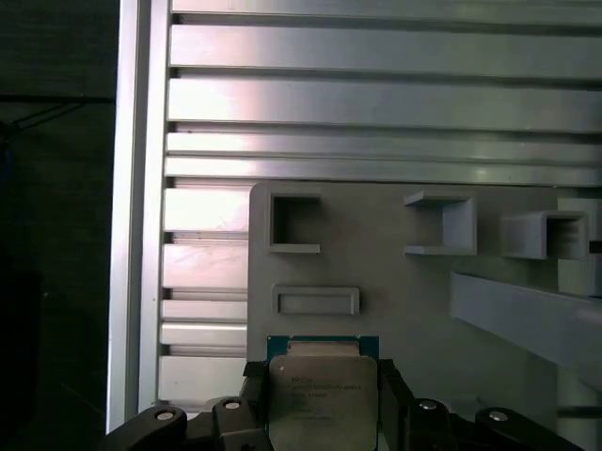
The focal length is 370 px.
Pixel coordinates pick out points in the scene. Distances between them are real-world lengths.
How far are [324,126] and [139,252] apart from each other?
6.28 inches

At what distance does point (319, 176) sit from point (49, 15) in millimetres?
1320

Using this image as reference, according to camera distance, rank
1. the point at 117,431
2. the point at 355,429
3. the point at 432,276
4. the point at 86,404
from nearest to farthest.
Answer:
the point at 117,431 < the point at 355,429 < the point at 432,276 < the point at 86,404

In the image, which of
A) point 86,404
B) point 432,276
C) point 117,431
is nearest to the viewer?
point 117,431

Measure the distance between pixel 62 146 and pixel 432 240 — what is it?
1.217 meters

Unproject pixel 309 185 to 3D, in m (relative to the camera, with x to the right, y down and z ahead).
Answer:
(0.008, -0.031, 0.262)

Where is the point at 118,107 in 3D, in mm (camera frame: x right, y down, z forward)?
(-129, -87, 265)

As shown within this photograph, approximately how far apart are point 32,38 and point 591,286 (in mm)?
1480

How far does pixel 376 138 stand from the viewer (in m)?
0.268

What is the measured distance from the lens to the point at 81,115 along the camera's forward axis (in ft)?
3.699

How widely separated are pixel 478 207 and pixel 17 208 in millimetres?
1300

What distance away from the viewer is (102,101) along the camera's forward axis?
1.056 m

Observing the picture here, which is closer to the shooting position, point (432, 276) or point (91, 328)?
point (432, 276)

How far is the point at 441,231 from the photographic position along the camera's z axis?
25.9 centimetres

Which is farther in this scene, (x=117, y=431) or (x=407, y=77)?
(x=407, y=77)

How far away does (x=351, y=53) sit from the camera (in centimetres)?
26.8

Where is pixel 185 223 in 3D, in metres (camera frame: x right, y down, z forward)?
(-0.080, -0.004, 0.265)

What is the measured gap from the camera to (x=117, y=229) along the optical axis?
0.263 metres

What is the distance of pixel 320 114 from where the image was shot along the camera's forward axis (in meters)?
0.267

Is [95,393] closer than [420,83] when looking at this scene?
No

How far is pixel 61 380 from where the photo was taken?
1.091m

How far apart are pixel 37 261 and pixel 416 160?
4.002 ft

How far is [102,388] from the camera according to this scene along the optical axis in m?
1.090
